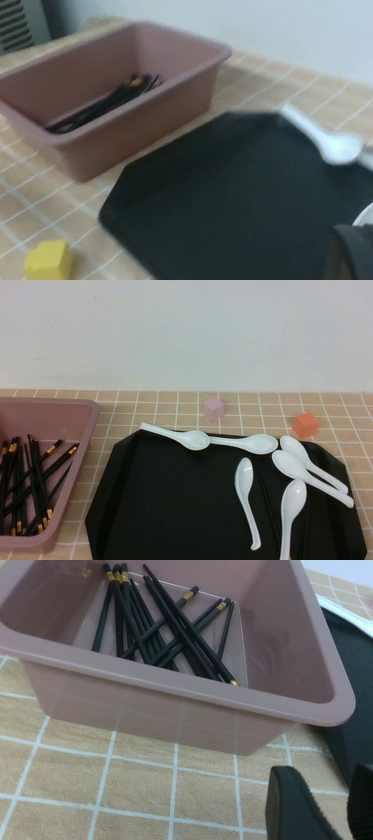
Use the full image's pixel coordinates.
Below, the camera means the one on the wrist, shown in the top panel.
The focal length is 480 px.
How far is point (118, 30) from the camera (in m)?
0.805
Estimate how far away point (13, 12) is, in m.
1.253
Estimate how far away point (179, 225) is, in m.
0.532
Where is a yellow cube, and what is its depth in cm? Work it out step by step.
Position in the image: (48, 266)
Edges: (23, 267), (73, 267)
Size in pixels = 73 − 23 = 50 px
Physical size ≈ 5.1 cm
Distance from the camera = focal length × physical size ÷ size in pixels = 480 × 5.1 ÷ 50 = 49.0 cm
